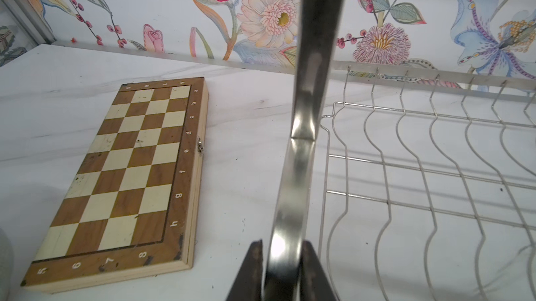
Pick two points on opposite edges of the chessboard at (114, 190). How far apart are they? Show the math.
Physical span ≈ 24.1 cm
Edges: (106, 283), (125, 84)
Apparent span = √((125 - 106)² + (283 - 84)²) = 200 px
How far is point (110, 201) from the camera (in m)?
0.213
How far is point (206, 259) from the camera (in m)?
0.208
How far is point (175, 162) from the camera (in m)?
0.241
